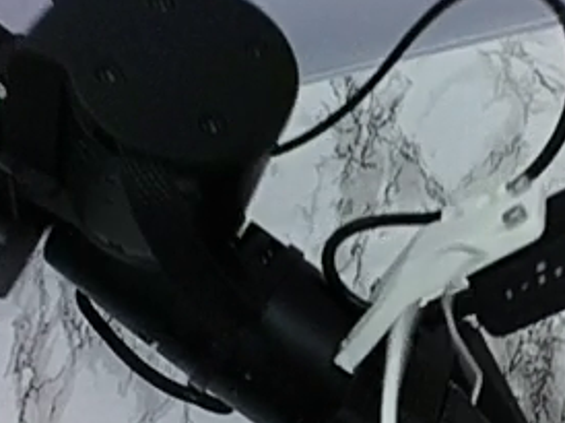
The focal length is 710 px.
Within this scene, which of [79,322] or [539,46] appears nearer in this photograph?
[79,322]

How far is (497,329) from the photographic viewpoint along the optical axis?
19.8 cm

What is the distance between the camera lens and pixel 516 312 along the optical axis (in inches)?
7.60

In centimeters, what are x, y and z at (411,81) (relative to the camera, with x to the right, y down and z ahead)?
(10.2, -10.3, 55.1)

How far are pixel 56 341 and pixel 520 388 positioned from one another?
0.304 meters

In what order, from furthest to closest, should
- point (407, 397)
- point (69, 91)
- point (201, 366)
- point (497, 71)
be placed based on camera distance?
point (497, 71)
point (201, 366)
point (407, 397)
point (69, 91)

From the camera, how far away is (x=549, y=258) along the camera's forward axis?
0.600 ft

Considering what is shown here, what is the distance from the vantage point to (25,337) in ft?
1.590

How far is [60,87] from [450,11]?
497mm

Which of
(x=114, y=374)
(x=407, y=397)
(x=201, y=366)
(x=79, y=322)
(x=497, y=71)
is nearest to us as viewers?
(x=407, y=397)

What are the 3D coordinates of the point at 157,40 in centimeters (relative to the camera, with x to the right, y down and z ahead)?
(-3.1, -4.1, 17.0)

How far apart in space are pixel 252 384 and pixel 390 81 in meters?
0.383

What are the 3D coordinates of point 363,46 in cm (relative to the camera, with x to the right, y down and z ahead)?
(7.4, -15.0, 63.4)

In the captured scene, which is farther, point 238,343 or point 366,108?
point 366,108

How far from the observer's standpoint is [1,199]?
21.7cm

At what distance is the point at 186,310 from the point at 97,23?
0.308ft

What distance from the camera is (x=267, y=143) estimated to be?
0.165 m

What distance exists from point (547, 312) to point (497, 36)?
42.0 centimetres

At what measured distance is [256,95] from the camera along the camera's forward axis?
17.0cm

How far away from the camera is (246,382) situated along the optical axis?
22.2 cm

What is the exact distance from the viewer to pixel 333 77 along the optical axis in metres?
0.580

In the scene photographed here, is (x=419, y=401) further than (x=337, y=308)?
No

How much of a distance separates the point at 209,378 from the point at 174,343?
0.016m
